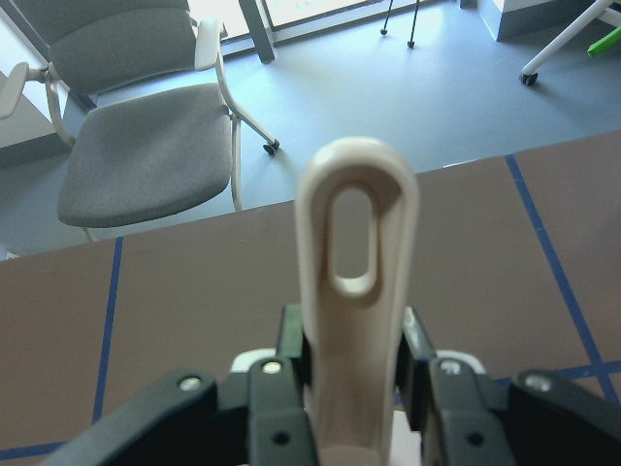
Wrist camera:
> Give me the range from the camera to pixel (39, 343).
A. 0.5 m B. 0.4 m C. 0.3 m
A.
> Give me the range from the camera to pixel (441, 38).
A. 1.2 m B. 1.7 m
B.
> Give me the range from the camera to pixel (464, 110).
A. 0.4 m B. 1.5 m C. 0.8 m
B.
